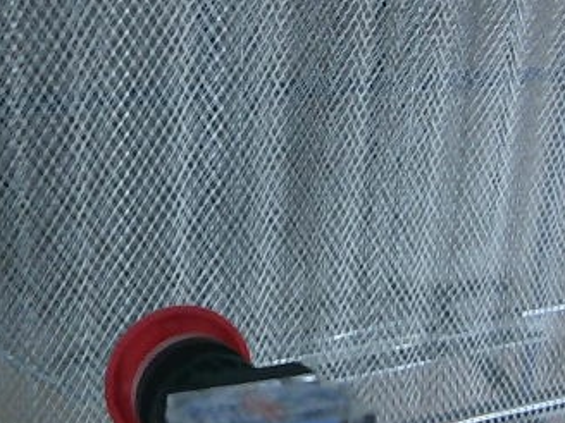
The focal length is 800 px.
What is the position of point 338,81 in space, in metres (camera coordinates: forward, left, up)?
(0.370, -0.026, 0.060)

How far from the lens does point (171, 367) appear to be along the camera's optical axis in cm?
20.2

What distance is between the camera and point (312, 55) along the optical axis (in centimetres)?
36.3

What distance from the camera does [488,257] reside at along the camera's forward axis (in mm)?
409

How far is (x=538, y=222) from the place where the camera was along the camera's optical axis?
41.2 centimetres

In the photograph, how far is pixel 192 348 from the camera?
0.21m

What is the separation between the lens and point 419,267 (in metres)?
0.40

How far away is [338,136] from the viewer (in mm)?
376

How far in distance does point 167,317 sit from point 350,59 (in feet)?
0.61

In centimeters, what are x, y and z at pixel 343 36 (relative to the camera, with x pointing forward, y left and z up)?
(36.5, -2.8, 7.9)

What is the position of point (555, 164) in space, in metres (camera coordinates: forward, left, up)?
(0.407, -0.134, 0.024)

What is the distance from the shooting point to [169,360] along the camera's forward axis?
0.20 meters

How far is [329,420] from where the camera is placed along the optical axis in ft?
0.47
